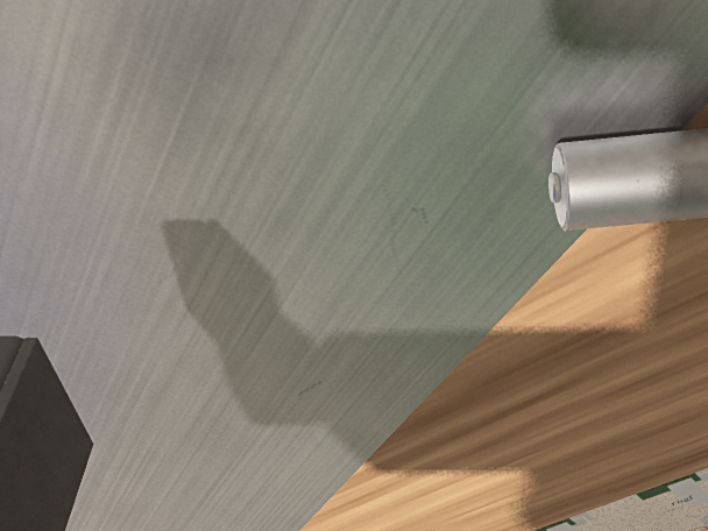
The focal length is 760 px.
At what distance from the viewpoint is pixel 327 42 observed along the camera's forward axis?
114 millimetres

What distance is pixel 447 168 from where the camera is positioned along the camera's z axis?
0.13 m

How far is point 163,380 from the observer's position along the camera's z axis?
0.17 m

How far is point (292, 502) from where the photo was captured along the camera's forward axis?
0.21 meters

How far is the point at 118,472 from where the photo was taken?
199 mm

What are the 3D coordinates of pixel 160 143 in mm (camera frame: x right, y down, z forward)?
(-32, -20, 127)

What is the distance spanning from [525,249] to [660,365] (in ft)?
0.16

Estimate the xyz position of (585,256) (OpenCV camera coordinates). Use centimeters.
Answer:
(4.4, -0.2, 14.4)

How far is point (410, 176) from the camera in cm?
13.1

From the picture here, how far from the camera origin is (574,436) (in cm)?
18.6

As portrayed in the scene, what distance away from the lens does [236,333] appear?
0.16 m

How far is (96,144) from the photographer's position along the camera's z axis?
128 mm

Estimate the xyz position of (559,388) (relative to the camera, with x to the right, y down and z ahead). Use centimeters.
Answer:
(4.7, 2.8, 17.3)

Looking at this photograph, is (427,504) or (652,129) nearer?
(652,129)

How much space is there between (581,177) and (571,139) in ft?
0.04

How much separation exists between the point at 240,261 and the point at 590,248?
0.07 metres

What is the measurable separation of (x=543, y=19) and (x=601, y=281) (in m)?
0.06

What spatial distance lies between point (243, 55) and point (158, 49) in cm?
1.3

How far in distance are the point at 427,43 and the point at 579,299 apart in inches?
2.58
